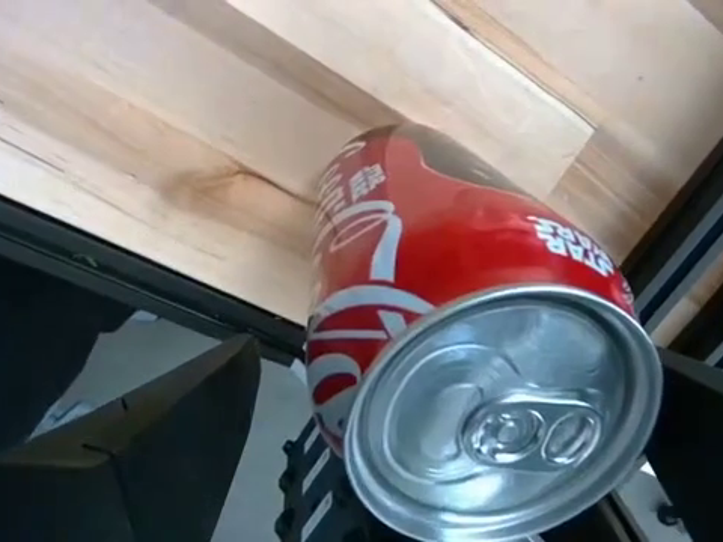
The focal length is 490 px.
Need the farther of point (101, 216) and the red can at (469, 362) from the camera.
point (101, 216)
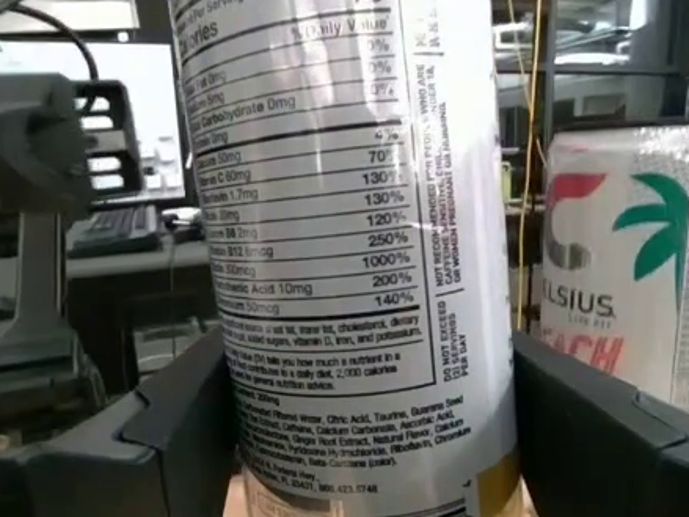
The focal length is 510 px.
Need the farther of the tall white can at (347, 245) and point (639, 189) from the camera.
point (639, 189)
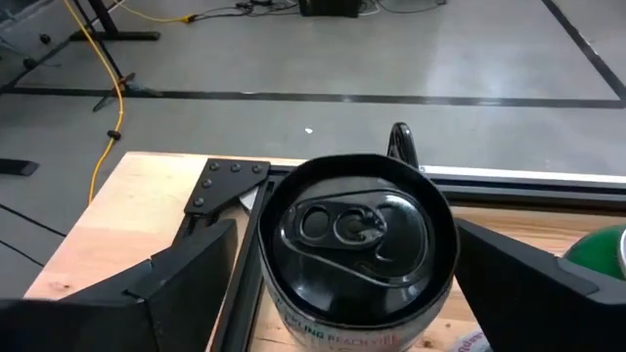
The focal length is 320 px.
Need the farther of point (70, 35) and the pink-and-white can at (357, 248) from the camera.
point (70, 35)
